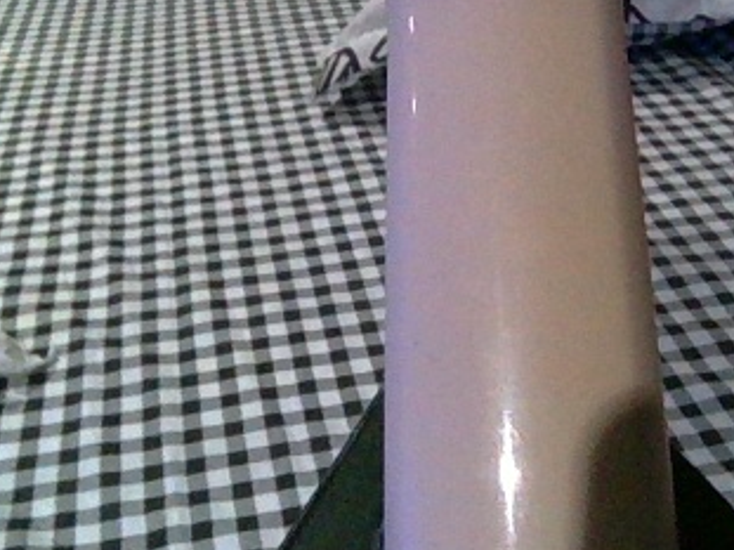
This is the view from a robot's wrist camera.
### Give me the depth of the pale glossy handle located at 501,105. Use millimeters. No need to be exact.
81

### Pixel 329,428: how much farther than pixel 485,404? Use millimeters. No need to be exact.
426

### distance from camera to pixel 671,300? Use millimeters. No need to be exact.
564

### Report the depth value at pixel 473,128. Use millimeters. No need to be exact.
82

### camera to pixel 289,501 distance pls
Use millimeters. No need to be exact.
466

